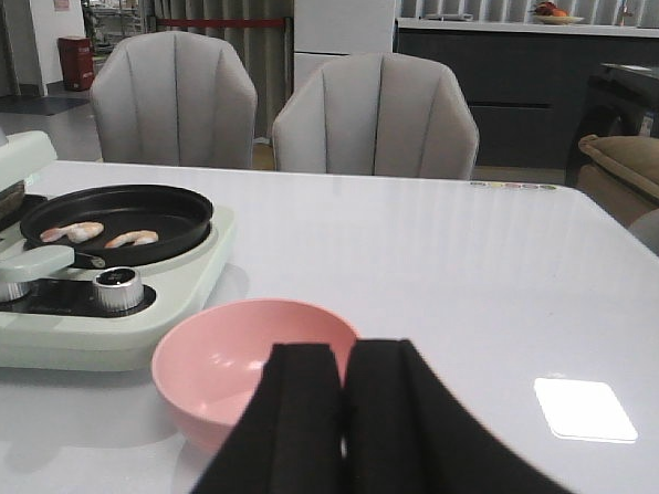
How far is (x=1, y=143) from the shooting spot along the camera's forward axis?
48.8cm

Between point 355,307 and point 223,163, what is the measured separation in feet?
4.40

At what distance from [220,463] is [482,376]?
384 mm

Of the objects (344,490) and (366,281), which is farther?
(366,281)

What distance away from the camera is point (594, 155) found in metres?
1.57

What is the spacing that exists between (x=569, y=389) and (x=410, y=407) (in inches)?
14.87

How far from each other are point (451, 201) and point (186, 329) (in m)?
0.53

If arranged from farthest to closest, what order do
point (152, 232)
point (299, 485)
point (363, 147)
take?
point (363, 147) → point (152, 232) → point (299, 485)

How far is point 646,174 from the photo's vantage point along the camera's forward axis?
1.33 meters

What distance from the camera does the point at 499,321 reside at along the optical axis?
50.4cm

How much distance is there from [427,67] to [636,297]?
2.892 ft

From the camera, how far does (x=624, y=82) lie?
1853mm

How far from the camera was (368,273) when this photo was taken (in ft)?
1.90

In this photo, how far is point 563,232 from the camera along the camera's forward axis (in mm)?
704

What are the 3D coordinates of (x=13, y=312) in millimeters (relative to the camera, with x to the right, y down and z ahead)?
(-216, 45, 377)

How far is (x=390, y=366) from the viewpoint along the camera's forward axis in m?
0.10

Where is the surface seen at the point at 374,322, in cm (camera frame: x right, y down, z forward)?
(4.0, 6.8, 49.2)

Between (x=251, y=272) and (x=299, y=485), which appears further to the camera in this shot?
(x=251, y=272)

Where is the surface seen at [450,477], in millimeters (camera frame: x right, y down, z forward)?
(15, 29, 70)

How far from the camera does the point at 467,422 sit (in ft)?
0.27

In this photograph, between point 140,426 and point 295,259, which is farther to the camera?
point 295,259

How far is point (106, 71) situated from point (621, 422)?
64.33 inches

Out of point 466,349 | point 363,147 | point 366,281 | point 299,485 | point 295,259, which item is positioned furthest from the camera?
point 363,147
